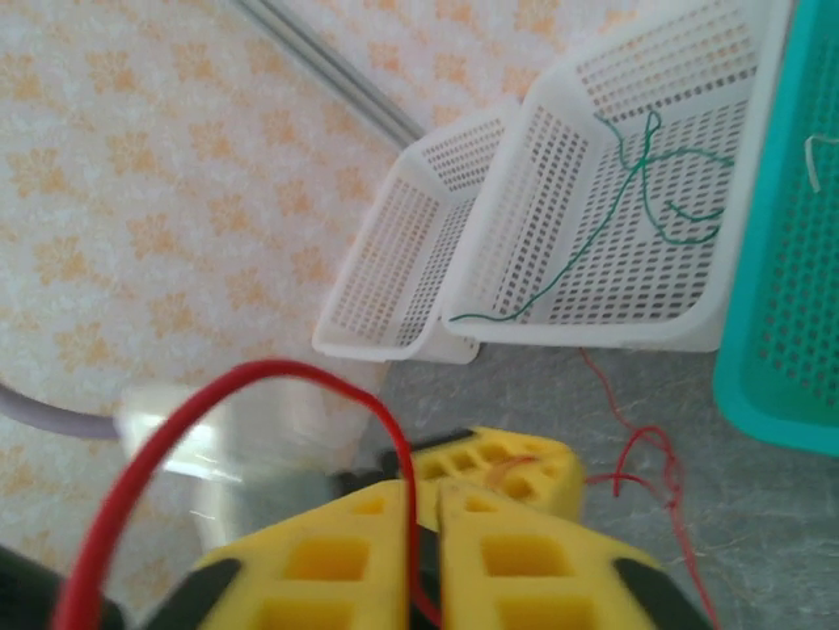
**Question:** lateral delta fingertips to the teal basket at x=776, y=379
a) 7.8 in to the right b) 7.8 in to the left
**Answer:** a

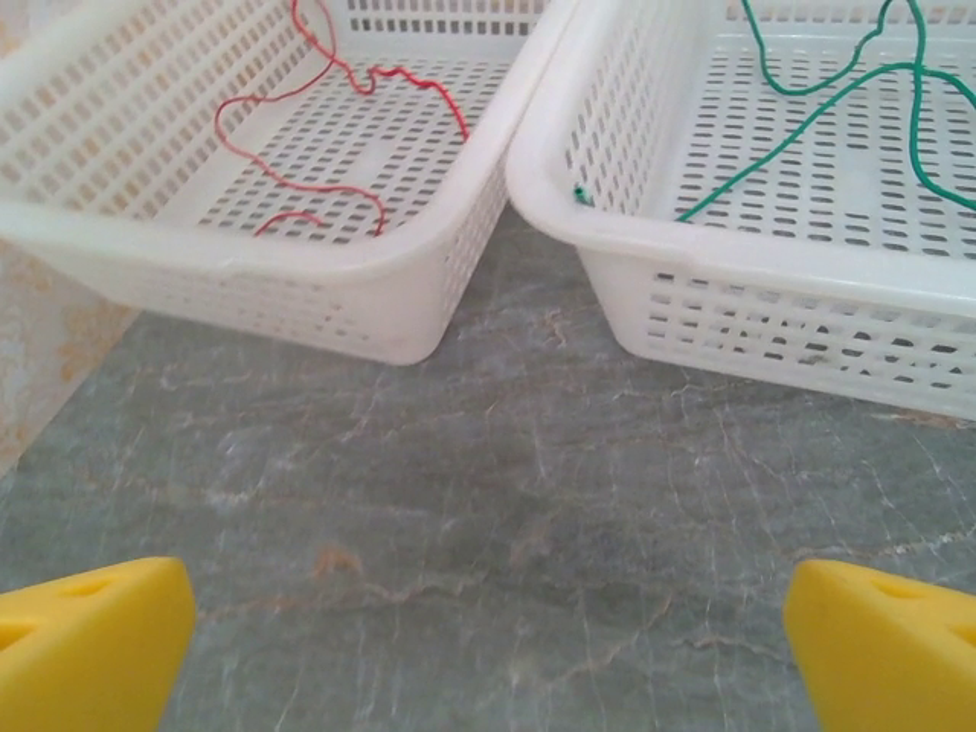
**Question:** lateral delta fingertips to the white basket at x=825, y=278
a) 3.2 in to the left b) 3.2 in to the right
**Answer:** b

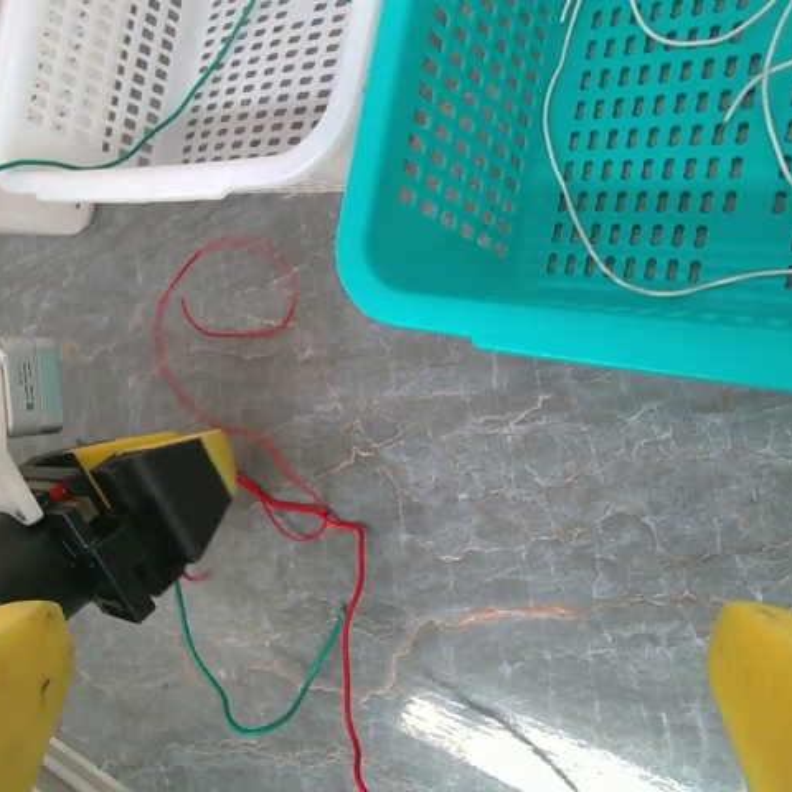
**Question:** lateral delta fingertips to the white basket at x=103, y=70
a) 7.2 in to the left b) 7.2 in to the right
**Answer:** a

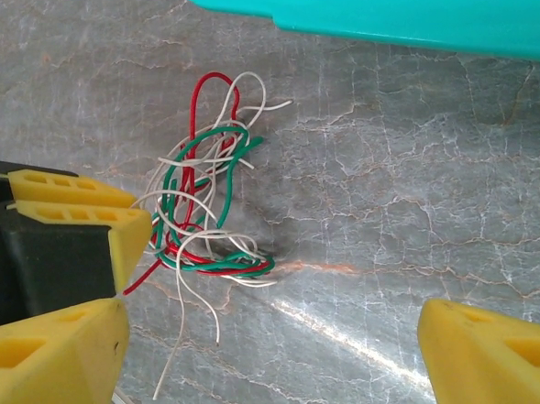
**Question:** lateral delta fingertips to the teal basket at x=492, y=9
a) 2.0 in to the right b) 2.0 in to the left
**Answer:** a

